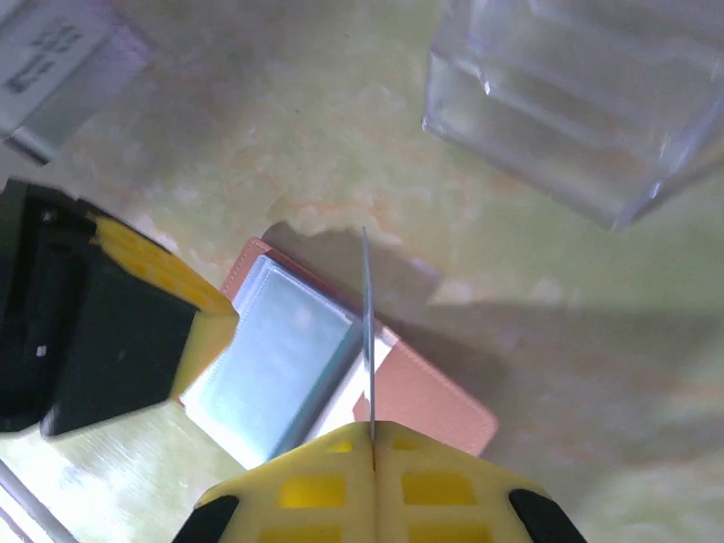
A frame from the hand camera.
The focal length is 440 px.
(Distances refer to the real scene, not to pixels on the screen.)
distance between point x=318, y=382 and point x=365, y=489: 0.156 m
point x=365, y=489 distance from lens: 0.064 m
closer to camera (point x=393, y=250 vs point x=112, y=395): point x=112, y=395
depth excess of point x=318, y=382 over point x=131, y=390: 0.076 m
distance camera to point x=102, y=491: 0.269 m
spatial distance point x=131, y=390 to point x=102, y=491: 0.182 m
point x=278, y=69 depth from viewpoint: 0.245 m
